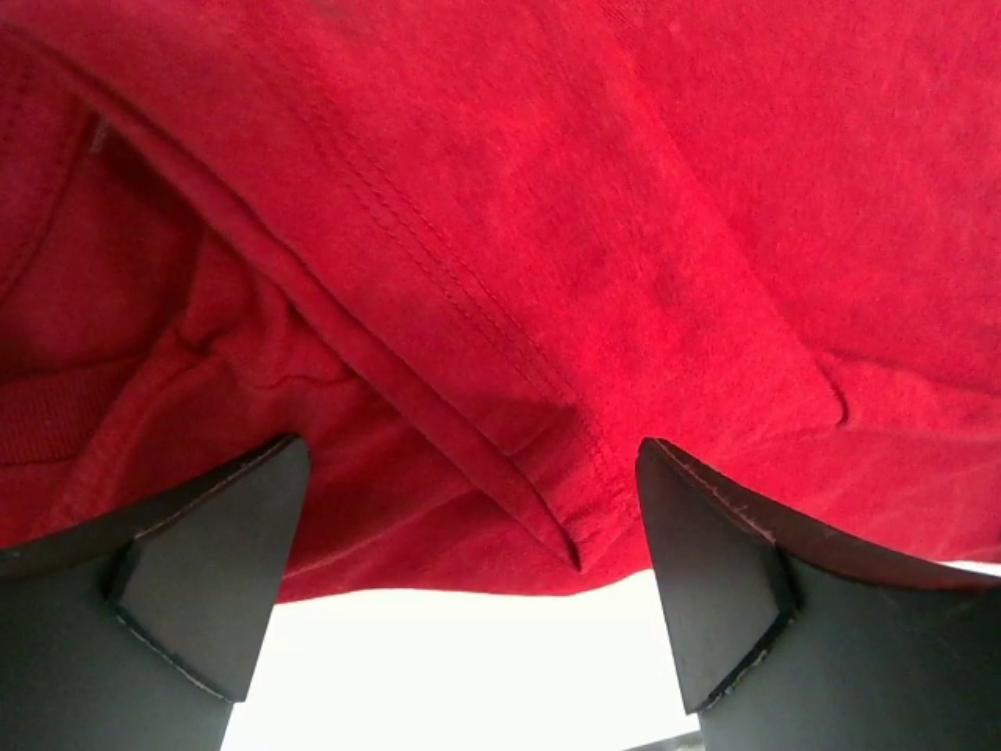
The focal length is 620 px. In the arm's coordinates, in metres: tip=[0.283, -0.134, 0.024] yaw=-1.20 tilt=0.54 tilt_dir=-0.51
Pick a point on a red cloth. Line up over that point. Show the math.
Red cloth: pixel (471, 243)
Going straight down, the gripper lands at: (463, 446)
Offset right in the picture: about 0.006 m
Offset up in the picture: about 0.049 m
Picture right, in the arm's axes = (cos(yaw), sin(yaw)) = (cos(-1.20), sin(-1.20)) = (0.362, -0.932)
Picture up, in the arm's axes = (-sin(yaw), cos(yaw)) = (0.932, 0.362)
Move = offset right * picture right + offset up * picture up = 0.006 * (0.362, -0.932) + 0.049 * (0.932, 0.362) = (0.048, 0.012) m
Target = tip + move = (0.283, -0.134) + (0.048, 0.012) = (0.331, -0.122) m
Length of the move = sqrt(0.048^2 + 0.012^2) = 0.049 m
Lined up before moving (within 0.02 m)? 0.049 >= 0.02, so no
